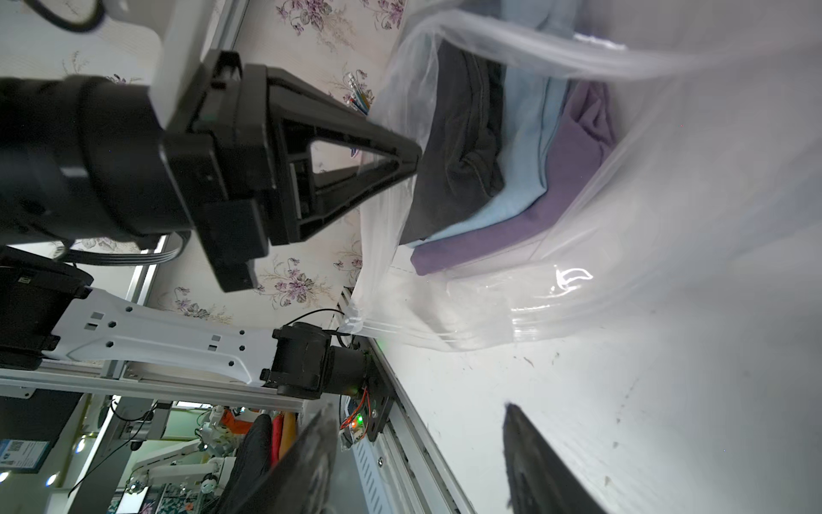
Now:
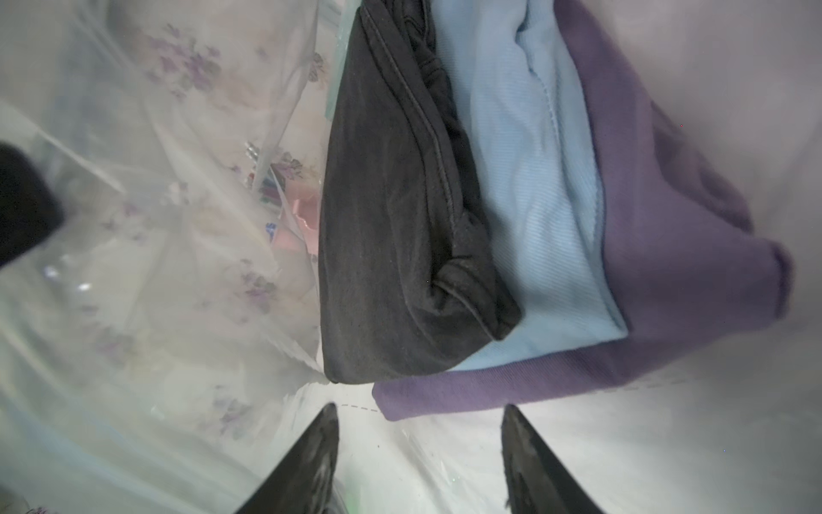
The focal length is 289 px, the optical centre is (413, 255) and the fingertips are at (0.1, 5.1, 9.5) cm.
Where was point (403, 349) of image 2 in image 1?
[438, 206]
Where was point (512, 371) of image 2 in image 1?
[495, 227]
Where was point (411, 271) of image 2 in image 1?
[451, 155]
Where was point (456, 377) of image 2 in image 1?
[465, 236]
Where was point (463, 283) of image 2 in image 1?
[476, 159]
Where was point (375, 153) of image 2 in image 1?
[445, 91]
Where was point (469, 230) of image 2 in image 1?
[486, 136]
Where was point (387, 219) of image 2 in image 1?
[444, 129]
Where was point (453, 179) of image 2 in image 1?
[485, 110]
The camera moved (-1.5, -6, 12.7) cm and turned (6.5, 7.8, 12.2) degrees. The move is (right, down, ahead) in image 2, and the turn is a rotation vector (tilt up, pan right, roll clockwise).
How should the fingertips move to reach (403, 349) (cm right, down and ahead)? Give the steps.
Same point in image 1: (438, 206)
Lens distortion: small, but non-square pixels can throw off triangulation
Depth ≈ 15.9 cm
Right of the camera ≈ -0.6 cm
Down from the camera ≈ 4.8 cm
Offset = (right, down, depth) − fingertips = (-0.6, 4.8, 15.9) − (0.1, 5.1, 9.5) = (-0.7, -0.3, 6.4) cm
Between the fingers? no
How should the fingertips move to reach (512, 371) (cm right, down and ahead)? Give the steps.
Same point in image 1: (495, 227)
Lens distortion: small, but non-square pixels can throw off triangulation
Depth ≈ 15.0 cm
Right of the camera ≈ 5.1 cm
Down from the camera ≈ 5.6 cm
Offset = (right, down, depth) − fingertips = (5.1, 5.6, 15.0) − (0.1, 5.1, 9.5) = (5.0, 0.5, 5.5) cm
Between the fingers? no
